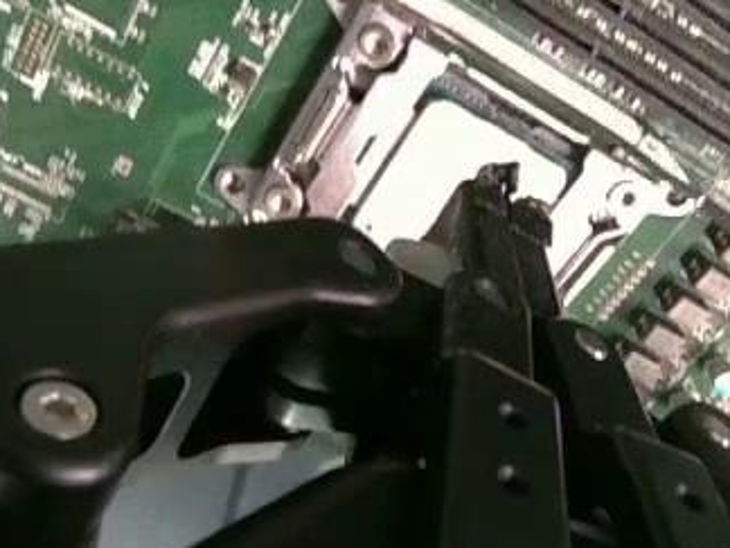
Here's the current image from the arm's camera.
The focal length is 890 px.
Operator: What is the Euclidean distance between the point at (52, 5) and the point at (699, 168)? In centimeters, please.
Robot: 15.5 cm
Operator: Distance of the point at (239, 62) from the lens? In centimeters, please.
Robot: 20.8 cm
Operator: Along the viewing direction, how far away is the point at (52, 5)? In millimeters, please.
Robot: 206 mm
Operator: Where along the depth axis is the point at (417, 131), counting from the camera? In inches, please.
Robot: 8.1 in
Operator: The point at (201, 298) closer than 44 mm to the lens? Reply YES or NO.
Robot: NO
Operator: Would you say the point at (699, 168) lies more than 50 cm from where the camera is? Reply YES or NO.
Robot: NO
